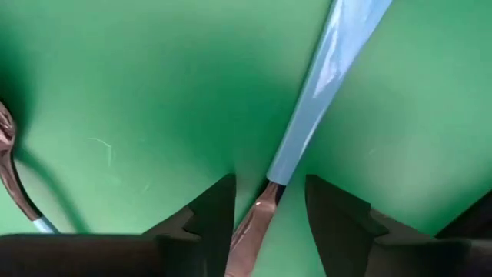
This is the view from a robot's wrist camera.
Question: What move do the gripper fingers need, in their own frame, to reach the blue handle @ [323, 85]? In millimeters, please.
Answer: right: 18; up: 42; back: 0

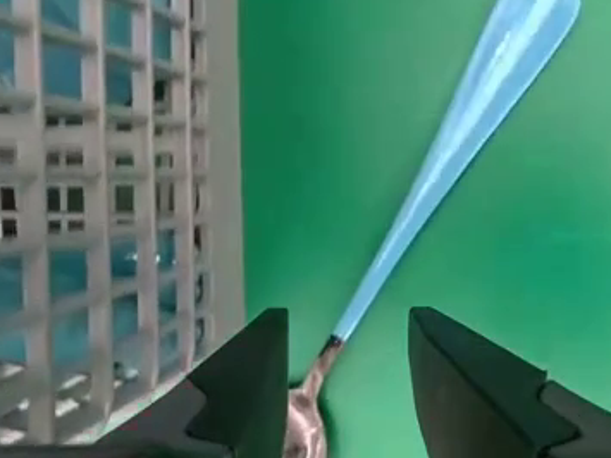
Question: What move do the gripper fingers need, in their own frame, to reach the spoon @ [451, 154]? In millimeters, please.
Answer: right: 24; up: 28; forward: 35

